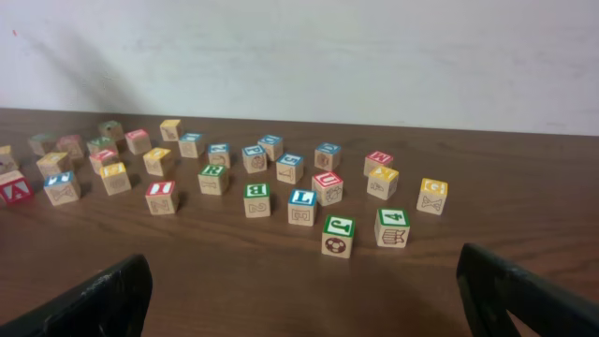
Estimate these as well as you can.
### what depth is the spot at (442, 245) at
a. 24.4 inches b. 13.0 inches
b

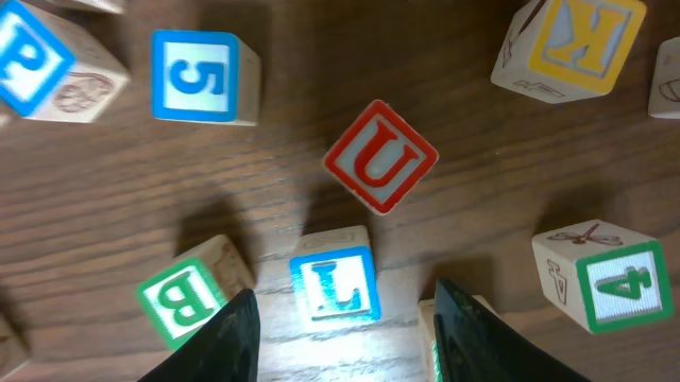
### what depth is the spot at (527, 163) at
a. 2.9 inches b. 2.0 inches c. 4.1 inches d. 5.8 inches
d

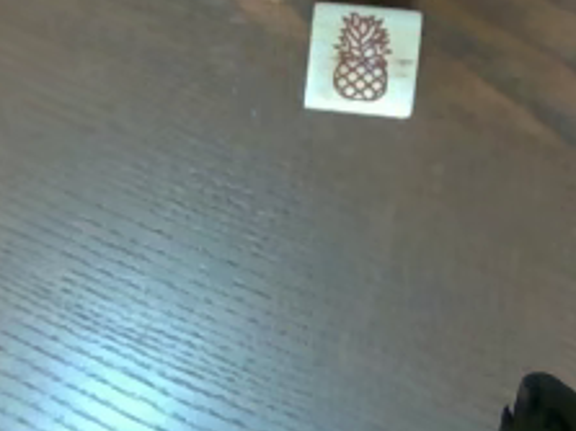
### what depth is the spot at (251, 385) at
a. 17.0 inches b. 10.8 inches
b

